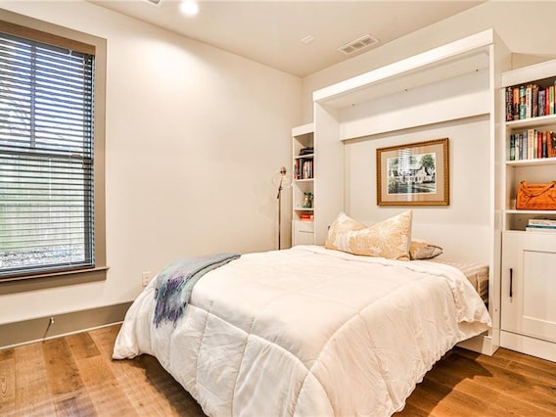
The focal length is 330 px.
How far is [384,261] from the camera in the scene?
2389 mm

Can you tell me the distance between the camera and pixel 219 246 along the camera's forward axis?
3.65 meters

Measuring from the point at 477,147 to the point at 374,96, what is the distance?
113 centimetres

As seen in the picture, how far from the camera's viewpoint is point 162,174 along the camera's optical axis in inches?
127

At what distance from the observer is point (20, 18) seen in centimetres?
250

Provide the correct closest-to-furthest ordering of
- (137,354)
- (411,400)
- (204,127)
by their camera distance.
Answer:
(411,400), (137,354), (204,127)

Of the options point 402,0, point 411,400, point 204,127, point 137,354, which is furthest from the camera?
point 204,127

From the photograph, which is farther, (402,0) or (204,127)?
(204,127)

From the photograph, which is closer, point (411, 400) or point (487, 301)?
point (411, 400)

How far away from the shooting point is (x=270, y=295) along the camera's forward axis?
62.5 inches

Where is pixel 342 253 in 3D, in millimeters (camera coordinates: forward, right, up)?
(2831, 550, -383)

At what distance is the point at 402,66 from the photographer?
9.46 feet

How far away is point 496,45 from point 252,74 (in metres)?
2.49

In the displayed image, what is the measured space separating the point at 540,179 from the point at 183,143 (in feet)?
10.3

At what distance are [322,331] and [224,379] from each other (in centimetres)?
53

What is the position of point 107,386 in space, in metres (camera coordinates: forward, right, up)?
(1.93, -1.01, -1.05)

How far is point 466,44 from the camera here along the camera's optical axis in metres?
2.46

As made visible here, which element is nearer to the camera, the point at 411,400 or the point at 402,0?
the point at 411,400

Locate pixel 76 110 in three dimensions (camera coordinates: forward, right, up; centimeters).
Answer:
(280, -173, 85)

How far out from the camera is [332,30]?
3.30m

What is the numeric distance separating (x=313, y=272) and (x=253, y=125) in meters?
2.42

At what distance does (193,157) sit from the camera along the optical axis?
345cm

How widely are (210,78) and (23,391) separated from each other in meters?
3.10
